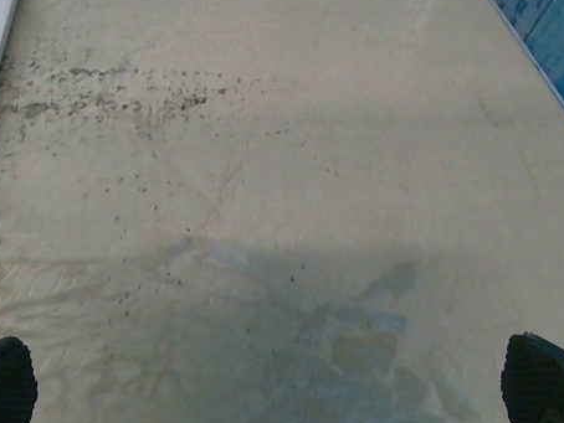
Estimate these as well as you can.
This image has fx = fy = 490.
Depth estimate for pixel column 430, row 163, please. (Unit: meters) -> ~0.275 meters
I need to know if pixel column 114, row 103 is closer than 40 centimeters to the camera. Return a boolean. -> true
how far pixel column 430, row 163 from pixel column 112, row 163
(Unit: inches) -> ~6.7 inches
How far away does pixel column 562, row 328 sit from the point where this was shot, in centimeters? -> ~23.2 centimeters
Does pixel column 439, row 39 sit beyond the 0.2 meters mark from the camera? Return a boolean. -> true
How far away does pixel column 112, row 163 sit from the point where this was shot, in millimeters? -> ~235 millimeters
